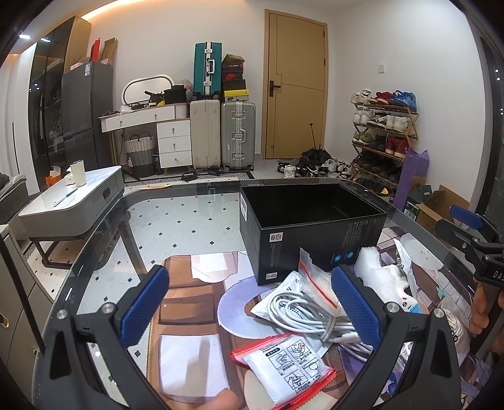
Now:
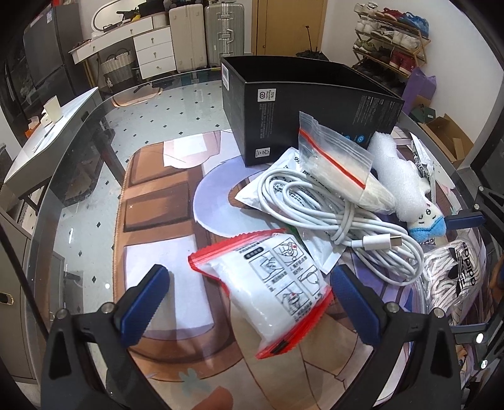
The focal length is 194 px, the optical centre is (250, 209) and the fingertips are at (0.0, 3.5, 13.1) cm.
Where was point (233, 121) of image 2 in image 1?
[248, 246]
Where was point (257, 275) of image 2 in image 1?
[273, 366]
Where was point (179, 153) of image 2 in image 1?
[204, 268]
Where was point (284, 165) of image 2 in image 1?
[287, 287]
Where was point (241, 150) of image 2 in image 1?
[255, 272]
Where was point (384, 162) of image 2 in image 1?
[368, 273]
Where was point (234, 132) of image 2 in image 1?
[249, 255]
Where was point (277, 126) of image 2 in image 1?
[283, 256]
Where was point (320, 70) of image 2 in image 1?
[319, 193]
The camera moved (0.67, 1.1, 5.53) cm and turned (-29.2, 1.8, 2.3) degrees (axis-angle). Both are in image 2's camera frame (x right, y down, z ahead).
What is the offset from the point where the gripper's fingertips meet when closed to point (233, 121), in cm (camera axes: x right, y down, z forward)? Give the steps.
Match in image 1: (248, 246)
Lens distortion: too large to triangulate
Depth by eye ≈ 16.9 cm
Right of the camera ≈ -1.6 cm
Down from the camera ≈ -8.2 cm
Offset = (right, down, depth) - fingertips = (-1.6, -8.2, 16.9) - (0.0, 3.5, 13.1) = (-1.6, -11.7, 3.8) cm
Between the fingers? no
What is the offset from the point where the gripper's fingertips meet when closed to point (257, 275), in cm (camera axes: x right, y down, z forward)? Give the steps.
Match in image 1: (273, 366)
Lens distortion: too large to triangulate
Depth by eye ≈ 9.0 cm
Right of the camera = (x - centre x) × depth / focal length = (257 - 250) × 9.0 / 194 = 0.3 cm
Down from the camera = (y - centre y) × depth / focal length = (275 - 209) × 9.0 / 194 = 3.1 cm
Offset = (right, down, depth) - fingertips = (0.3, 3.1, 9.0) - (0.0, 3.5, 13.1) = (0.3, -0.4, -4.1) cm
Between the fingers? maybe
